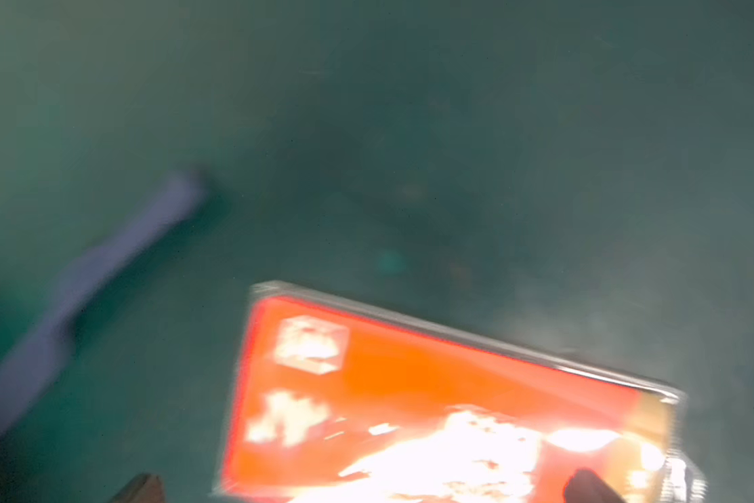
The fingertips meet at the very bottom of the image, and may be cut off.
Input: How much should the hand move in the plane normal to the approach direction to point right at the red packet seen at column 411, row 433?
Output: right 2.5cm, down 6.0cm
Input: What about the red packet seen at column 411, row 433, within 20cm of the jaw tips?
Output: yes
